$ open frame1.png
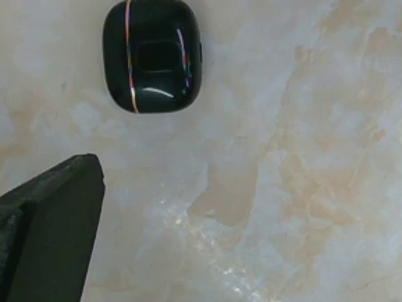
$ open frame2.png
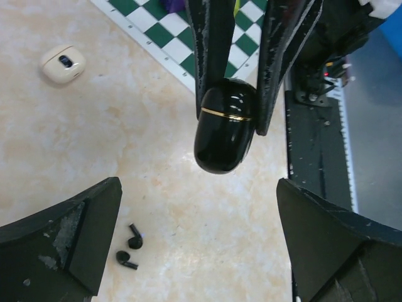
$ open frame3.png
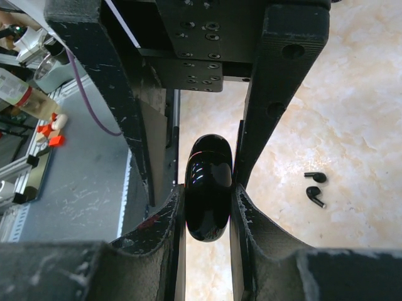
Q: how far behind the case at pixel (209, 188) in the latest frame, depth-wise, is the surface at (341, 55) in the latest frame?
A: about 30.3 cm
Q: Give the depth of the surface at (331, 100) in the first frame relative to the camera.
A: about 28.0 cm
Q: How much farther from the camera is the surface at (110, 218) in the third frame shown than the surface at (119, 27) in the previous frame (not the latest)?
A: 13.1 cm
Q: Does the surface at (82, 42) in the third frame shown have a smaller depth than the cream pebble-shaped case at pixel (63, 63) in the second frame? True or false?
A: true
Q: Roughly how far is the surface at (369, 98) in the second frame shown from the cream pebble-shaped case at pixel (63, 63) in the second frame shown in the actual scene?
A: about 55.7 cm
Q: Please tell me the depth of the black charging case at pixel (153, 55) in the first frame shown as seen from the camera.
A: about 27.2 cm
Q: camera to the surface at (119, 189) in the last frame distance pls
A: about 56.8 cm
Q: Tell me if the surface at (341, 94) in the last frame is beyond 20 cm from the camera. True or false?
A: true
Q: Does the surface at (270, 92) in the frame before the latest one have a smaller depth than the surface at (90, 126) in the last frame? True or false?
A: true
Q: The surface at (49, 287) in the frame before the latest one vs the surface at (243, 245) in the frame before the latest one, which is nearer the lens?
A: the surface at (49, 287) in the frame before the latest one
